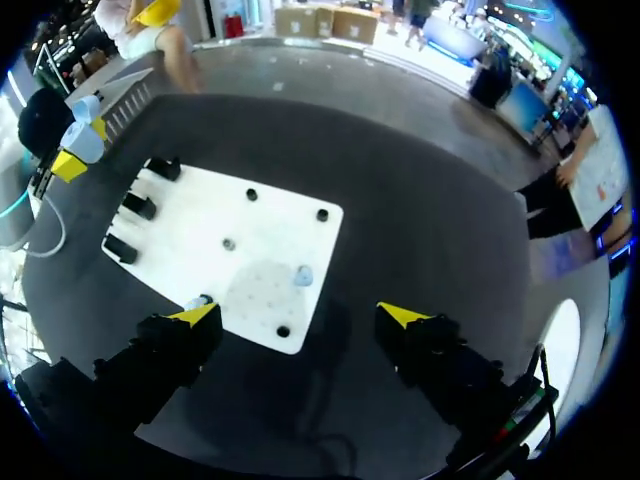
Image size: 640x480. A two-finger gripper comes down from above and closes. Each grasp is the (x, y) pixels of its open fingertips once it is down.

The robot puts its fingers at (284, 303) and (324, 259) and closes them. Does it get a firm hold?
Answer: Yes

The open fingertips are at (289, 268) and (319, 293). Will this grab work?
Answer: Yes

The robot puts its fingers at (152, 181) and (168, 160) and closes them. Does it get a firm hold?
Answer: Yes

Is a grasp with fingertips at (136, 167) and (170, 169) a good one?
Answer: No

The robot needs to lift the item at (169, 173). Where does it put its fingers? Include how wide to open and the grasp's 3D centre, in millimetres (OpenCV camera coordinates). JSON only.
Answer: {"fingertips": [[147, 172], [188, 174]], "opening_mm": 80, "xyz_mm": [-187, -80, 227]}

